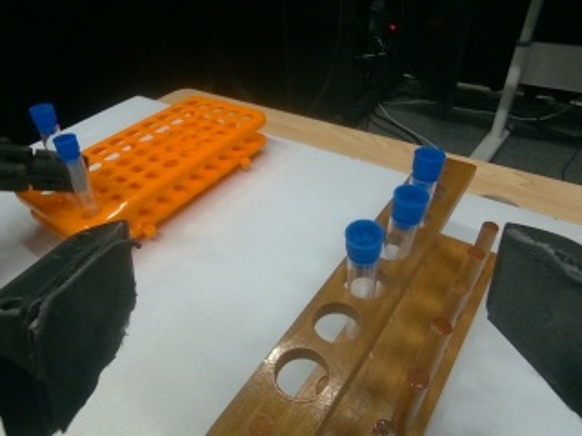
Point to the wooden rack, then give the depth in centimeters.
(359,355), 17.1 cm
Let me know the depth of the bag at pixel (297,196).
No bag in this image
